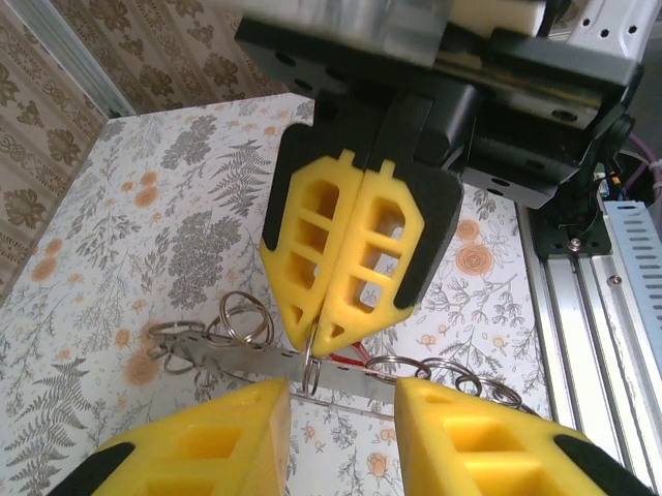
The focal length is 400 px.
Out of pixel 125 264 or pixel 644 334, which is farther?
pixel 125 264

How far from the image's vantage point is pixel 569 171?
0.114 meters

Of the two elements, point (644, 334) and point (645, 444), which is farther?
point (644, 334)

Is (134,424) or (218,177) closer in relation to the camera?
(134,424)

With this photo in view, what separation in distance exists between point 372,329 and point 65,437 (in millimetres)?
488

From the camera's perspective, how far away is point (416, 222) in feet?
0.340

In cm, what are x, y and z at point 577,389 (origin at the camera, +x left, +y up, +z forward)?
(-21.7, -12.6, 35.7)

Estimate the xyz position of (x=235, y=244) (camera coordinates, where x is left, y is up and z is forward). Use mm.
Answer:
(133, 6, 539)

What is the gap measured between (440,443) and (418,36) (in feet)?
0.297

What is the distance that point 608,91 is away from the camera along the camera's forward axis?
0.091 m

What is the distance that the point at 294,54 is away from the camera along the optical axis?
109 mm

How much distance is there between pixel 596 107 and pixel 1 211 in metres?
0.786

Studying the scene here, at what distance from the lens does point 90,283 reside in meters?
0.560

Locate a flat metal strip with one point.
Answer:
[243,362]

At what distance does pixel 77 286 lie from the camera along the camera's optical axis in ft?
1.851

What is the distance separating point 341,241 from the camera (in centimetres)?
11.3

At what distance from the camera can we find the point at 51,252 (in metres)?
0.615

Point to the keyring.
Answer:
(308, 370)

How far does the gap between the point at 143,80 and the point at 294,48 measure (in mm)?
817
